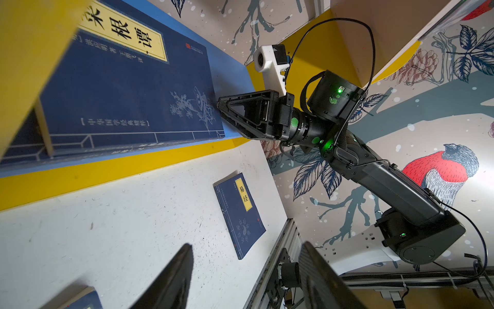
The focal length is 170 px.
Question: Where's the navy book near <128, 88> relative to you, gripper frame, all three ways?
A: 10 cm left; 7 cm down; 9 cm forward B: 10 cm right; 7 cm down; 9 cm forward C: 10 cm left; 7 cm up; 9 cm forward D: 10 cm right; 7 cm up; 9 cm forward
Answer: C

